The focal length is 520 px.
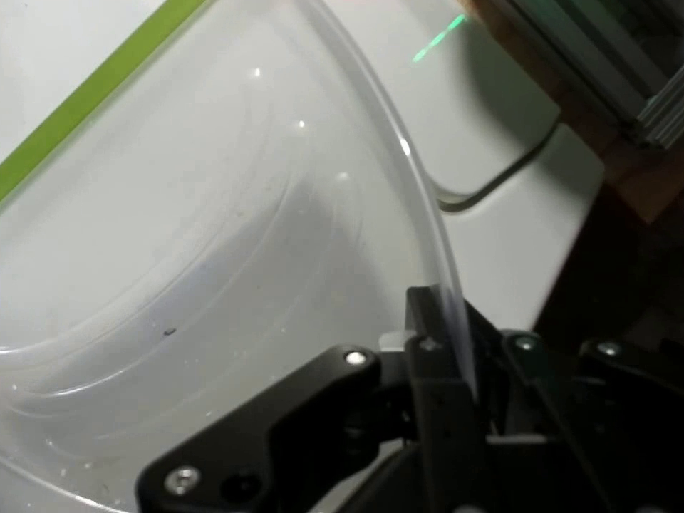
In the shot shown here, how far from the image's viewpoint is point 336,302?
194 millimetres

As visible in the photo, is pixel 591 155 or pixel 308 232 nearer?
pixel 308 232

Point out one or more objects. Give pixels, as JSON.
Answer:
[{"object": "clear dustpan", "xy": [187, 285]}]

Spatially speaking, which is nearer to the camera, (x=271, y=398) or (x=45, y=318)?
(x=271, y=398)

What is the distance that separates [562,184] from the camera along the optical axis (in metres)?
0.350

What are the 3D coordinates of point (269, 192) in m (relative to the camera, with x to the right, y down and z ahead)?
(-0.028, -0.025, 0.202)

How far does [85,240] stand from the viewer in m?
0.200

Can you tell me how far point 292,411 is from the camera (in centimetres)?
10.1

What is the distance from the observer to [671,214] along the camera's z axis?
1297 mm

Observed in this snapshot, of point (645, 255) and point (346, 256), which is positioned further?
point (645, 255)

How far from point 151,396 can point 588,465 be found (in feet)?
0.523

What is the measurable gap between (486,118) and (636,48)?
151mm

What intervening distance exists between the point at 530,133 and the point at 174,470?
0.320m

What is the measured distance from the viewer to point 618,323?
1.322 metres

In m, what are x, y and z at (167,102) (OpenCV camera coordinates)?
(-0.066, -0.058, 0.198)

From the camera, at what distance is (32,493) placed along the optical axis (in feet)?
0.602

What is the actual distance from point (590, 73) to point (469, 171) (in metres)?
0.150

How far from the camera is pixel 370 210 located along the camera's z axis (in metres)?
0.197
